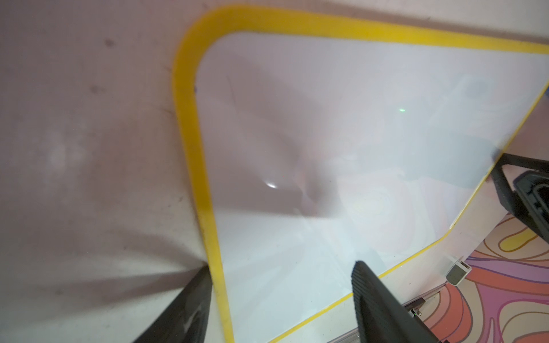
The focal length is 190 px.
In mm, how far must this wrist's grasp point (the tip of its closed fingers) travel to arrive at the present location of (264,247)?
15

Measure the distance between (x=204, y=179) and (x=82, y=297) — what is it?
2.43 inches

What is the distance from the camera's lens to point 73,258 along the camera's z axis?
6.3cm

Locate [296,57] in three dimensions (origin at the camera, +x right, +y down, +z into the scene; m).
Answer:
(0.006, -0.030, 0.056)

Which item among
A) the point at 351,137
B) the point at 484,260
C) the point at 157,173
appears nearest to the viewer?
the point at 157,173

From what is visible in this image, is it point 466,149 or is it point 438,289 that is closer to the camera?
point 466,149

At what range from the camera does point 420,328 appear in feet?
0.197

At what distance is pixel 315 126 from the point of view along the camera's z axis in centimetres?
7.3

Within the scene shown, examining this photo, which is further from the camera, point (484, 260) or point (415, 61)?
point (484, 260)

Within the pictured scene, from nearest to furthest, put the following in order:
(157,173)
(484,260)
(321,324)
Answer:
1. (157,173)
2. (321,324)
3. (484,260)

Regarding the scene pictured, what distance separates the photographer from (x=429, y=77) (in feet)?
0.272

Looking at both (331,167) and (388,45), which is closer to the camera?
(388,45)

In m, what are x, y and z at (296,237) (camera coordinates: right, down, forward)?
(0.012, 0.038, 0.113)

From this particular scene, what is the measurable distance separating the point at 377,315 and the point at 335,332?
0.790ft

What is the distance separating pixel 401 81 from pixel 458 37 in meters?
0.032

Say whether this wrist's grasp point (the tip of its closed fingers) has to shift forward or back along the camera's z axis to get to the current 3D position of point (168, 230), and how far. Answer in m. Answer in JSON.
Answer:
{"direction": "back", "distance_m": 0.022}

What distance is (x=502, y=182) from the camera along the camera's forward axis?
21.5cm

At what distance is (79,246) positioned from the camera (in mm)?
62

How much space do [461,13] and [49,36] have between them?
0.130 meters

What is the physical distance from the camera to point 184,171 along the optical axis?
0.210 ft

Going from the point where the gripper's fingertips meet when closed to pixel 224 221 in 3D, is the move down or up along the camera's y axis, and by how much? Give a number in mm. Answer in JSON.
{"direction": "up", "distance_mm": 29}

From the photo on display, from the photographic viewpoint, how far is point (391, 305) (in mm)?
68

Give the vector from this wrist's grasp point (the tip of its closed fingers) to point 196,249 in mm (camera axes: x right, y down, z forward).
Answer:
(-35, -18, -12)

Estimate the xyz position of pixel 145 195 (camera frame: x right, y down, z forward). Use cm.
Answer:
(-4.3, 0.8, 6.3)

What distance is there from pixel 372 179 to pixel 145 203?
10.8 cm

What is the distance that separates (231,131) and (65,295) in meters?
0.080

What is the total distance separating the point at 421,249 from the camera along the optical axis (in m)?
0.258
